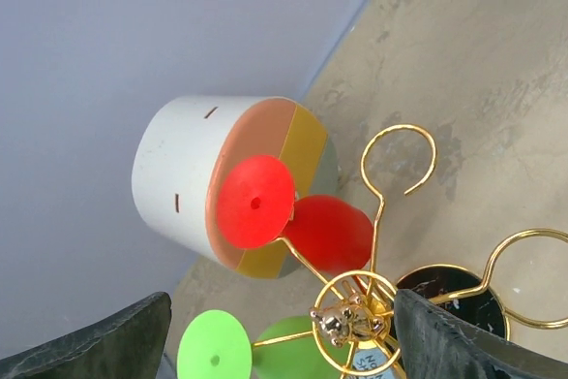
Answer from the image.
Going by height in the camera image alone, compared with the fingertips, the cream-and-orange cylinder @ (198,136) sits higher.
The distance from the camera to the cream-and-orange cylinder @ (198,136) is 43.0 cm.
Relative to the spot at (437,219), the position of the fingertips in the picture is lower.
